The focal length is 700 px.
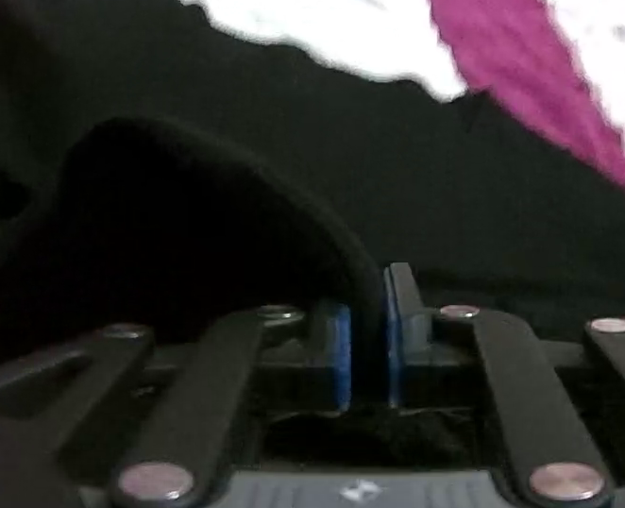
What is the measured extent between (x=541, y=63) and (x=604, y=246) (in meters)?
0.273

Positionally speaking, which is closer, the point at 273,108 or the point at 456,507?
the point at 456,507

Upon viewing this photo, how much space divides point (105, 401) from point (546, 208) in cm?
39.1

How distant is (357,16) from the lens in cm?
52.4

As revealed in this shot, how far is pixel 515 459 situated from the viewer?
0.219 ft

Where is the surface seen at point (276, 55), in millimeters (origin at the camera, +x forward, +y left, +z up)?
(419, 23, 121)

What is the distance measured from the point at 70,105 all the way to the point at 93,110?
10 mm

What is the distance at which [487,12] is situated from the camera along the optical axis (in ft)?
2.108

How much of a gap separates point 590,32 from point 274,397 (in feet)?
2.451

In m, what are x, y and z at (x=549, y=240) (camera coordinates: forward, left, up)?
(0.398, -0.139, 0.005)

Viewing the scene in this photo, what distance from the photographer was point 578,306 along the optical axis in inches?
14.51

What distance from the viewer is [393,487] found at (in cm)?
6.6

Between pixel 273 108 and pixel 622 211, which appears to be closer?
pixel 273 108

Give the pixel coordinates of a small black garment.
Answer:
[182,131]

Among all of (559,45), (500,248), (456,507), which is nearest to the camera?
(456,507)

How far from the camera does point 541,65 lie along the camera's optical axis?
0.620 m

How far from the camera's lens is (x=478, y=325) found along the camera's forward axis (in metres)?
0.101

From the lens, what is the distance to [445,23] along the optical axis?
0.589 m
